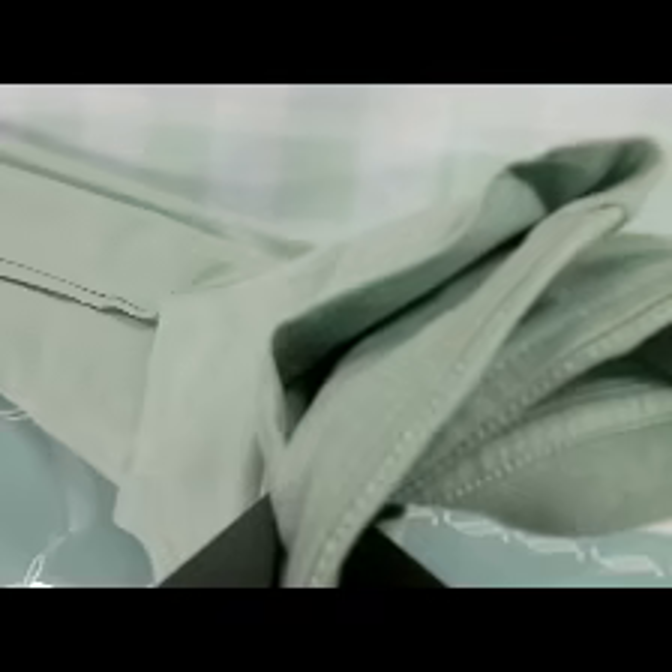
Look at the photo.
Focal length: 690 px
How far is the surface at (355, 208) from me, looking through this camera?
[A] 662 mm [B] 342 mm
B
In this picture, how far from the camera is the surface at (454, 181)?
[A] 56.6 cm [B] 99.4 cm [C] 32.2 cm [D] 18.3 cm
C
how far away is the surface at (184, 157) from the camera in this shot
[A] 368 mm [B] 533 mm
A
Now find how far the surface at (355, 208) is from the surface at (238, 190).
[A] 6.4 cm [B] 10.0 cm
A
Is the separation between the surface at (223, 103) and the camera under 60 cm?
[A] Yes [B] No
A
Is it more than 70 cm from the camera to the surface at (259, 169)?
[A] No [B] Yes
A
